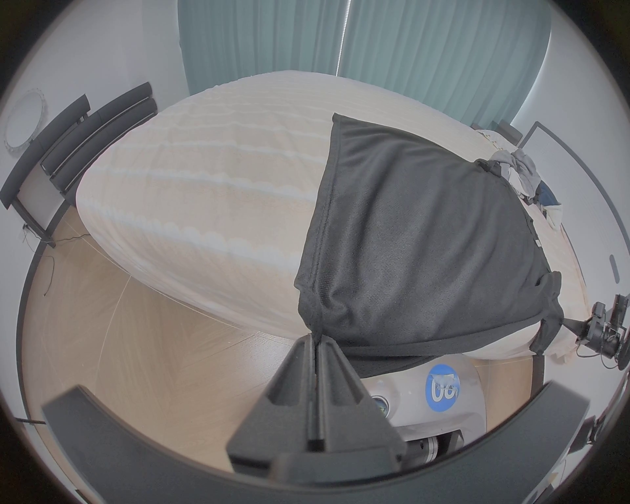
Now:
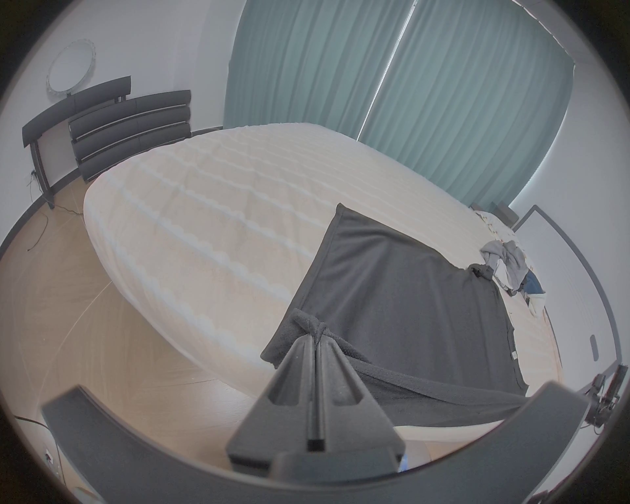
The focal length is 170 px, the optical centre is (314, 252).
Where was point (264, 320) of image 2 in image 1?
[278, 219]
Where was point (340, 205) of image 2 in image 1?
[335, 114]
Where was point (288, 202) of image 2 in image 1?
[278, 125]
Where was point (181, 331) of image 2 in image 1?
[192, 262]
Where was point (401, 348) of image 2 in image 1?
[436, 231]
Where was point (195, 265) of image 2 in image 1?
[194, 191]
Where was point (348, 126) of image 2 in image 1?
[323, 65]
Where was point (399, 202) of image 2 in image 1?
[395, 116]
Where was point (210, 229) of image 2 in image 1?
[203, 160]
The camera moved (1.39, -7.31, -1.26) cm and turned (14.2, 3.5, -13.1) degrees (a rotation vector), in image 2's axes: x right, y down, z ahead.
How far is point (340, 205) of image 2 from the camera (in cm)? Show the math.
Match in image 1: (335, 114)
Lens distortion: too large to triangulate
Depth ≈ 34.5 cm
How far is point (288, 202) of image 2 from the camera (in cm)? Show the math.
Match in image 1: (278, 125)
Lens distortion: too large to triangulate
Depth ≈ 31.3 cm
